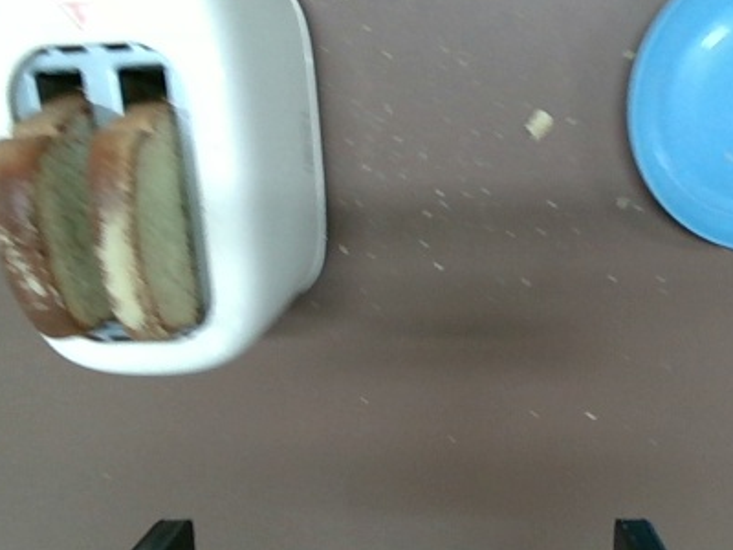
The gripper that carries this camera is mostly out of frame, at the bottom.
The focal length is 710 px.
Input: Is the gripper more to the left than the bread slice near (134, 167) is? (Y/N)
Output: N
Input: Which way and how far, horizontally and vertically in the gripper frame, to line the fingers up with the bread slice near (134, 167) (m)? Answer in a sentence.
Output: In gripper coordinates, pointing the fingers straight at the bread slice near (134, 167) calls for a shift of 0.124 m left and 0.092 m up.
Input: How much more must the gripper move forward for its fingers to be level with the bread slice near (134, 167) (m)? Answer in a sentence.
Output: In the gripper's forward direction, the gap from the tips to the bread slice near (134, 167) measures 0.143 m.
